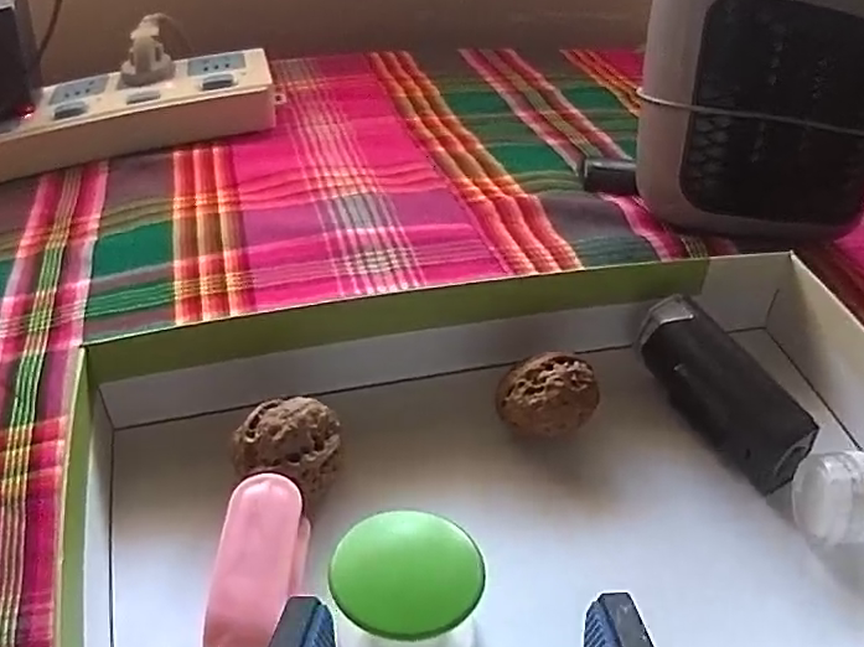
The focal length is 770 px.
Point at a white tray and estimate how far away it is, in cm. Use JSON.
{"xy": [625, 505], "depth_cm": 21.3}
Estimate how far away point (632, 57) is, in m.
0.520
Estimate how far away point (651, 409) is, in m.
0.240
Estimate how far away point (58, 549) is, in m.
0.151
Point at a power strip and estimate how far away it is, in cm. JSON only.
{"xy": [218, 96], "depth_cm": 35.8}
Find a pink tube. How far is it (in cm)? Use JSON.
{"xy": [267, 532], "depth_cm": 17.2}
